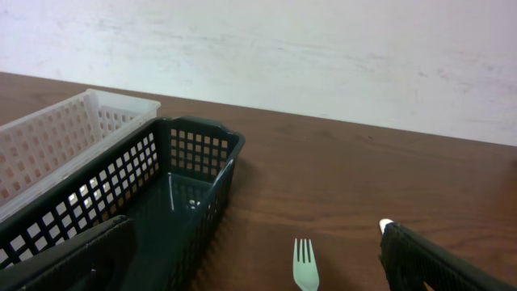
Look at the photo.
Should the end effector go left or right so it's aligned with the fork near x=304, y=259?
right
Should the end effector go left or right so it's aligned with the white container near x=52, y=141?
left
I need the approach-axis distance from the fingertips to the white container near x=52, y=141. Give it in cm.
about 23.1 centimeters
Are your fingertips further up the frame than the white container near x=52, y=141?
no
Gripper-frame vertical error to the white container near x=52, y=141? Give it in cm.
6.3 centimeters down
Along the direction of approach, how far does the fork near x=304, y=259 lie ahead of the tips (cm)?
about 13.5 centimeters
